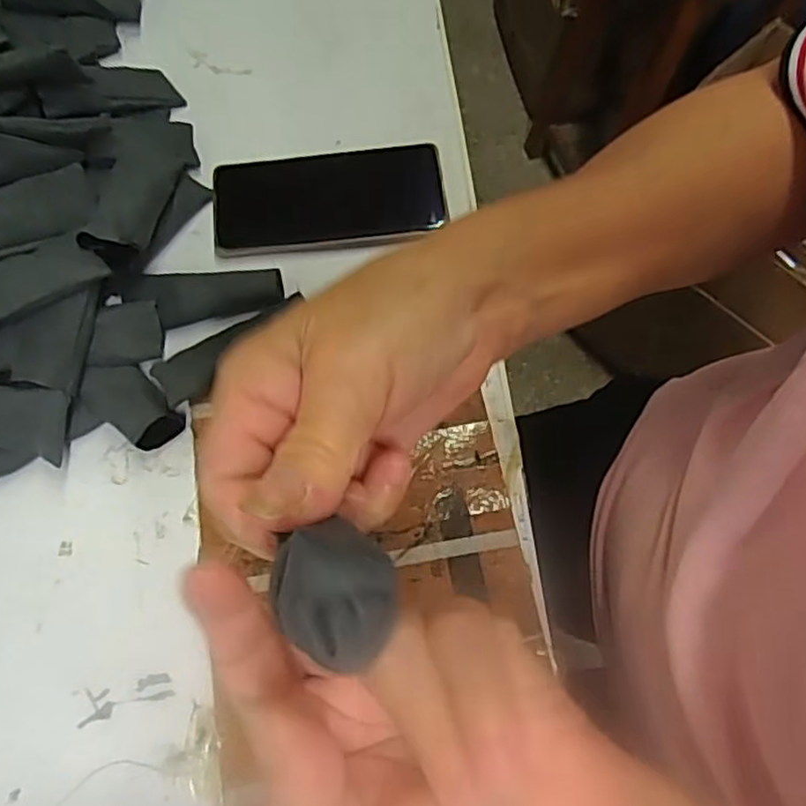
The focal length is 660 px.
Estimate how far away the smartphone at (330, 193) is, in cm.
46.3
